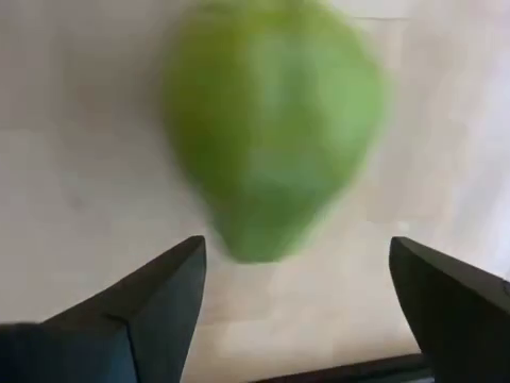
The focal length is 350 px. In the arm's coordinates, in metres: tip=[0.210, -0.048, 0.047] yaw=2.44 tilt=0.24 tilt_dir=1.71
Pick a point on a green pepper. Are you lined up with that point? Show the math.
Green pepper: at (270, 122)
Where the gripper would land: (267, 170)
Error right in the picture ≈ 0.001 m
Error up in the picture ≈ 0.023 m
Picture right, in the arm's axes = (cos(yaw), sin(yaw)) = (cos(2.44), sin(2.44)) = (-0.764, 0.645)
Picture up, in the arm's axes = (-sin(yaw), cos(yaw)) = (-0.645, -0.764)
Move = error right · picture right + error up · picture up = 0.001 · (-0.764, 0.645) + 0.023 · (-0.645, -0.764) = (-0.016, -0.017) m
Goal = tip + move = (0.210, -0.048) + (-0.016, -0.017) = (0.194, -0.065) m
Distance to move = √((-0.016)² + (-0.017)²) = 0.023 m
Lined up (within 0.02 m)? 0.023 ≥ 0.02, so no
